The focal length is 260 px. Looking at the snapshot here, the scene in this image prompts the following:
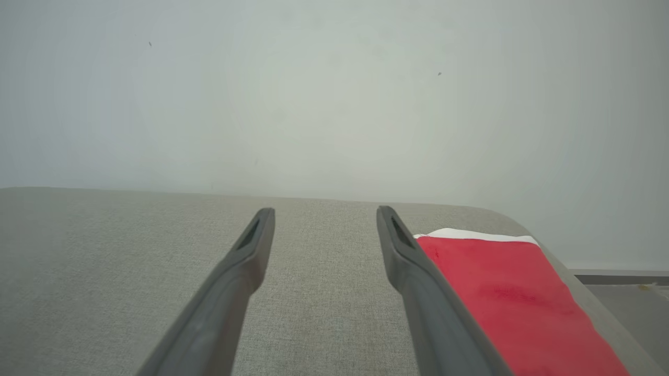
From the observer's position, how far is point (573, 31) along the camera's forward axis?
42.7cm

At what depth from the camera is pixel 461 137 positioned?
0.531 meters

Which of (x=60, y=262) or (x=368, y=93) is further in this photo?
(x=368, y=93)

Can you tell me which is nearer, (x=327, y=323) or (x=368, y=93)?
(x=327, y=323)

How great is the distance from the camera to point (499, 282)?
219 millimetres

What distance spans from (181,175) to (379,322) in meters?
0.584

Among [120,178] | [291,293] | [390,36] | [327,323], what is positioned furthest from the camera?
[120,178]

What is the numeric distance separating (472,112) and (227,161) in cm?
53.5

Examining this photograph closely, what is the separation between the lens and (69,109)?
1.758ft

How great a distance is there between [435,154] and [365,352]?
18.09 inches

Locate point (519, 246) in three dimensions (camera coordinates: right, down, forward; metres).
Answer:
(0.189, 0.041, 0.256)

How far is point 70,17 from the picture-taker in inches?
17.73

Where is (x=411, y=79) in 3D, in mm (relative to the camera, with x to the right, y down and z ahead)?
(143, -245, 483)

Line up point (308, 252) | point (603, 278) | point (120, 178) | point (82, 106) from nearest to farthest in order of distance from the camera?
point (308, 252) → point (82, 106) → point (120, 178) → point (603, 278)

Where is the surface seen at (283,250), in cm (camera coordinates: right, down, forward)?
(-6.3, 5.2, 30.1)

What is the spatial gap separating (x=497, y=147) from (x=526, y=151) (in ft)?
0.219

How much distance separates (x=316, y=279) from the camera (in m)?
0.265

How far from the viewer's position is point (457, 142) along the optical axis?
1.760 feet

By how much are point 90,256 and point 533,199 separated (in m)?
0.814

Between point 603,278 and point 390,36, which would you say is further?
point 603,278

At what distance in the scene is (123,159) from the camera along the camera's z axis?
589 millimetres

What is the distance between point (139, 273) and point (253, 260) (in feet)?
0.850

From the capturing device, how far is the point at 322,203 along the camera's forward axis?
41.9cm
